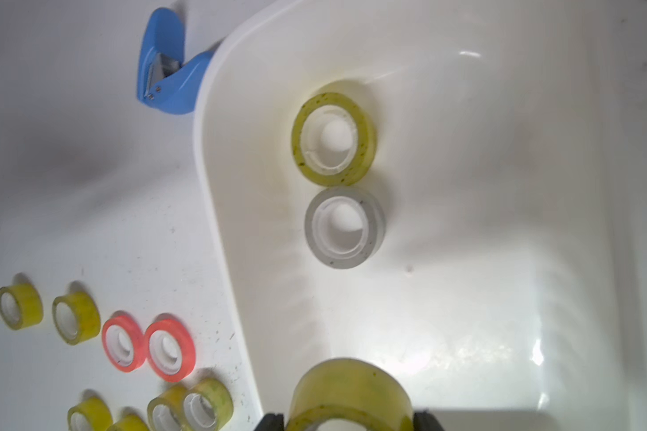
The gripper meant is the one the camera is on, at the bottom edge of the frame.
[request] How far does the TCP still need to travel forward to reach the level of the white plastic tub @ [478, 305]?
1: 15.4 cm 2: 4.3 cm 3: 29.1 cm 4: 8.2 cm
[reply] 4
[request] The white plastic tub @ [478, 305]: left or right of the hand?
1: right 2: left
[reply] 1
